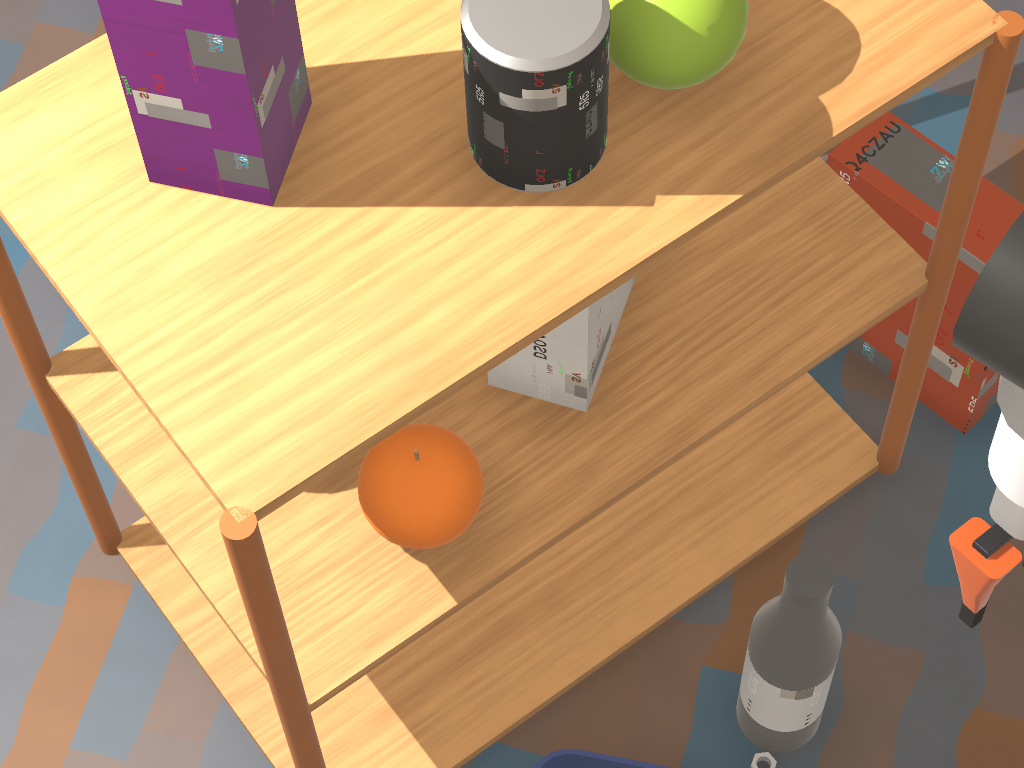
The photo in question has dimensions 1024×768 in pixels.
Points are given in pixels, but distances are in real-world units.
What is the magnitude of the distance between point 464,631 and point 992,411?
444 mm

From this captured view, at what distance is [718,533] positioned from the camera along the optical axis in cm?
160.0

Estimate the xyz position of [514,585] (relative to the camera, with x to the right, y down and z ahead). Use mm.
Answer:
(2, 148, 1583)

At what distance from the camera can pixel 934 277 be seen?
1.40 meters

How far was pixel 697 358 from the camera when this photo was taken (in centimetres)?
138.1

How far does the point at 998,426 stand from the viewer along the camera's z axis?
117.5cm

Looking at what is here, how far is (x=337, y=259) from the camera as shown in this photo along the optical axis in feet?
3.67

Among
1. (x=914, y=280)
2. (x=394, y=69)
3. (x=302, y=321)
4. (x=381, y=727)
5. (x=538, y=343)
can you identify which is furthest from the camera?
(x=381, y=727)

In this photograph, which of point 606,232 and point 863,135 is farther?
point 863,135

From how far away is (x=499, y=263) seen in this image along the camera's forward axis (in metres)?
1.12

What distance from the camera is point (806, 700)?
1.44 m

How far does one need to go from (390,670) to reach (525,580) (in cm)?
12.0

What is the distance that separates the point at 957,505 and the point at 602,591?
278 millimetres

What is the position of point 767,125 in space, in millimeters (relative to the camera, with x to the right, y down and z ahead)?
(137, -139, 1157)

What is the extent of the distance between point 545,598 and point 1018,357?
0.58 meters

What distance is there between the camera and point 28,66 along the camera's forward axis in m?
1.85

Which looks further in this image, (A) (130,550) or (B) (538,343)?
(A) (130,550)

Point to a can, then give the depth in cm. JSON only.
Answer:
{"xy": [536, 89], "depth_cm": 105.7}
